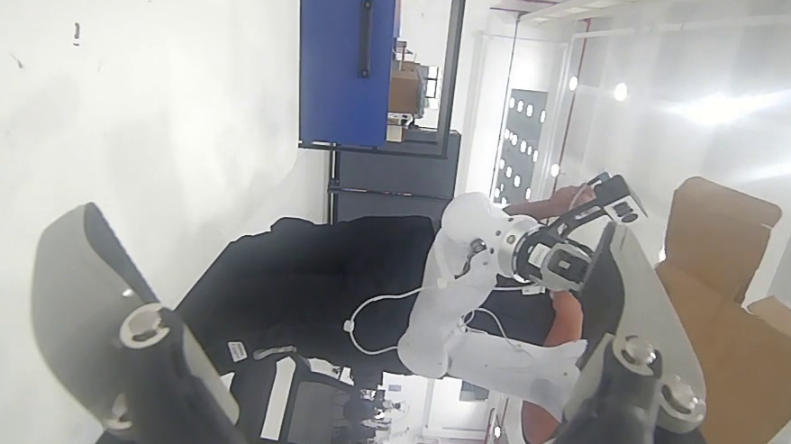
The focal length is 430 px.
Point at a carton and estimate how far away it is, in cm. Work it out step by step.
Pixel: (747, 328)
Opposite edges: (676, 190), (790, 418)
Size in the image = sqrt((790 - 676)^2 + (418 - 190)^2) = 255 px
True size ≈ 19.5 cm
Depth = focal length * true size / size in the image = 430 * 19.5 / 255 = 32.9 cm
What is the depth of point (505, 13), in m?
7.089
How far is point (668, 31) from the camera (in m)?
5.867
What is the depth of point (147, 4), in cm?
27.7
